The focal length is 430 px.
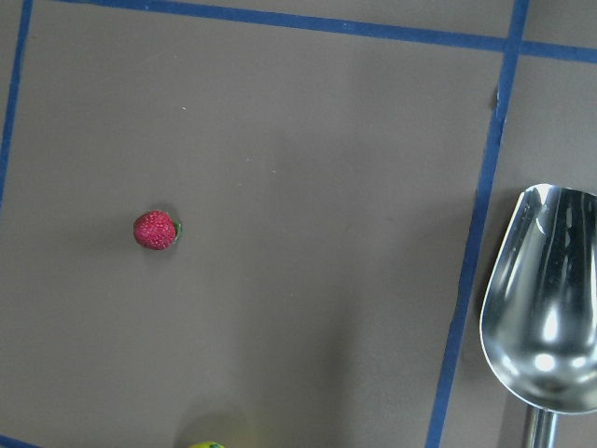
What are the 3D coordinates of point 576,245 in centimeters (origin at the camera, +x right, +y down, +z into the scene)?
(19.0, 1.5, 29.5)

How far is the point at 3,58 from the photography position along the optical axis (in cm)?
37.9

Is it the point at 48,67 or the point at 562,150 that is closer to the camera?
the point at 562,150

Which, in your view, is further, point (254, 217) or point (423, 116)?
point (254, 217)

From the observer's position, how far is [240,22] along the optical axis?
0.34 metres

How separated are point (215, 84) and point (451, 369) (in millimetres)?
287

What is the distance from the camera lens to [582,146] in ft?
1.00

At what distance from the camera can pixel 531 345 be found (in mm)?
293

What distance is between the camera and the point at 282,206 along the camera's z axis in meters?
0.34

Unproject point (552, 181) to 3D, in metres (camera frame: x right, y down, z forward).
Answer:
(0.181, -0.029, 0.308)

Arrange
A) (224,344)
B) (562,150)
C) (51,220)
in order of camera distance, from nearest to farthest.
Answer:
(562,150)
(224,344)
(51,220)

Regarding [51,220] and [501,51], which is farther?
[51,220]

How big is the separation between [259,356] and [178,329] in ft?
0.23

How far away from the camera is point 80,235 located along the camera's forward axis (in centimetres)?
37.0

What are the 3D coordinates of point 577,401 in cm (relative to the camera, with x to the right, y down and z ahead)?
(17.7, 11.4, 27.3)

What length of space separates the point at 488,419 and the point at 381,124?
234 millimetres

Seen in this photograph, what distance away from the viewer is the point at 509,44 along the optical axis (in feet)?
1.02

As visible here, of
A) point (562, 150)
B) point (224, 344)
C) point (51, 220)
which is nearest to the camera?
point (562, 150)

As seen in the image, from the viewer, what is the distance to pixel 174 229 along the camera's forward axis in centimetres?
34.7

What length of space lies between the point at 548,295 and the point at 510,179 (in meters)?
0.09

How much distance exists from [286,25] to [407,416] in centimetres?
31.6

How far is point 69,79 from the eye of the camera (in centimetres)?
36.8

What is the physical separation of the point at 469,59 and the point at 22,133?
1.228 ft
